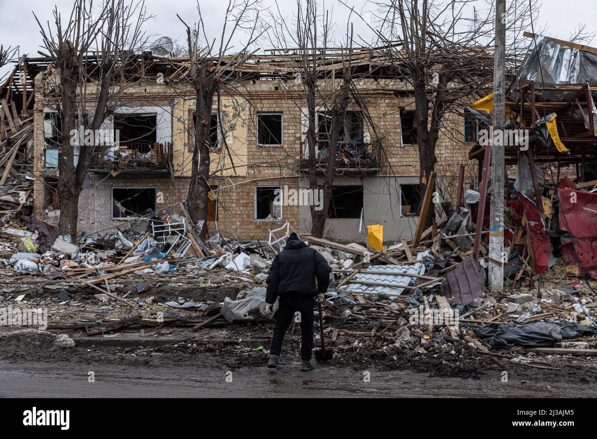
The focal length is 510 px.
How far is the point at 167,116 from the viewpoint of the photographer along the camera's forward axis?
996 inches

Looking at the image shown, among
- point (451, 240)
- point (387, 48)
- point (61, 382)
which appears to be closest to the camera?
point (61, 382)

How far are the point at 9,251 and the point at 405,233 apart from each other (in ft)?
54.7

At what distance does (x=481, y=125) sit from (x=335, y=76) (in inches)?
292

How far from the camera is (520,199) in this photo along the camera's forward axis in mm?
11734

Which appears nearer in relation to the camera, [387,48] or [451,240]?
[451,240]

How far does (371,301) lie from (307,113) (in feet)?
53.7

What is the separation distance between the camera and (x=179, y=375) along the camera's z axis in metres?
6.20

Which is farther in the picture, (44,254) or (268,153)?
(268,153)

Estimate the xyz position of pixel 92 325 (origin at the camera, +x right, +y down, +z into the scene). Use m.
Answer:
(-3.48, 1.80, 8.69)

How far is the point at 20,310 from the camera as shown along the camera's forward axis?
10.1 meters

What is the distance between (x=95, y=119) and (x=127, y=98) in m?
8.76

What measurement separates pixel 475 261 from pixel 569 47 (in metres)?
5.57

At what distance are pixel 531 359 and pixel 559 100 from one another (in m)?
6.88

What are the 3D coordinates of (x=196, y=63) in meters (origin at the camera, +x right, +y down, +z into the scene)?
(-3.37, -5.16, 16.94)

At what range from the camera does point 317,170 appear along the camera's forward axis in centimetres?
2405

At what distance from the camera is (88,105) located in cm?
2547

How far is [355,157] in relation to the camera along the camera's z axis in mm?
24109

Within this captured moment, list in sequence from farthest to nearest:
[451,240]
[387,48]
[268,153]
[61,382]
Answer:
[268,153] > [387,48] > [451,240] > [61,382]

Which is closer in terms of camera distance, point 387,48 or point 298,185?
point 387,48

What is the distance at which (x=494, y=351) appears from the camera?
24.2 ft

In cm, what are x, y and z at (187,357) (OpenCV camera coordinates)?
(-154, 193, 715)

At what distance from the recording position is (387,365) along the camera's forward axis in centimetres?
681
